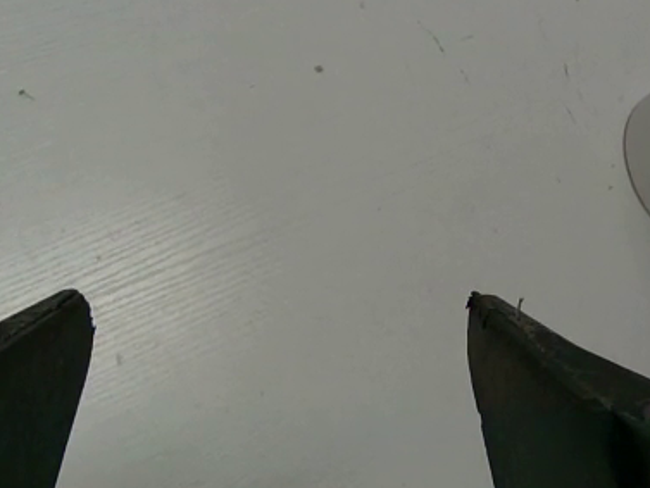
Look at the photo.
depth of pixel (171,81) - 45.5 cm.
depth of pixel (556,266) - 53.1 cm.
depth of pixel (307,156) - 47.8 cm.
